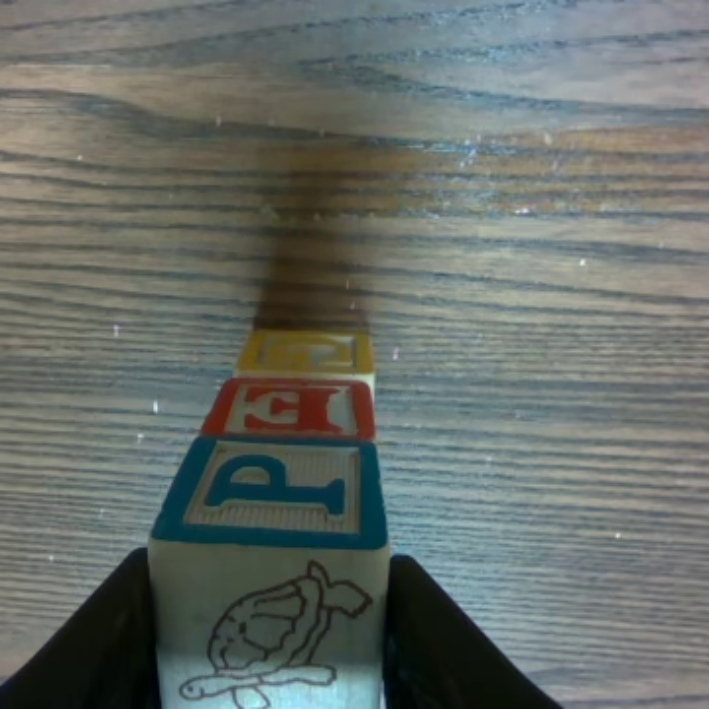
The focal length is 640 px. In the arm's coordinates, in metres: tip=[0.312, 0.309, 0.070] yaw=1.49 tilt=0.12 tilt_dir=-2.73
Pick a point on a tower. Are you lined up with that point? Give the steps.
Tower: pixel (268, 491)
Spot straight below the gripper: (288, 586)
Offset right in the picture ≈ -0.003 m
Offset up in the picture ≈ 0.018 m
Picture right, in the arm's axes = (cos(yaw), sin(yaw)) = (cos(1.49), sin(1.49)) = (0.081, 0.997)
Picture up, in the arm's axes = (-sin(yaw), cos(yaw)) = (-0.997, 0.081)
Move = offset right * picture right + offset up * picture up = -0.003 * (0.081, 0.997) + 0.018 * (-0.997, 0.081) = (-0.018, -0.002) m
Target = tip + move = (0.312, 0.309) + (-0.018, -0.002) = (0.294, 0.307) m
Length of the move = sqrt((-0.018)^2 + (-0.002)^2) = 0.018 m
Lined up (within 0.02 m)? 0.018 < 0.02, so yes
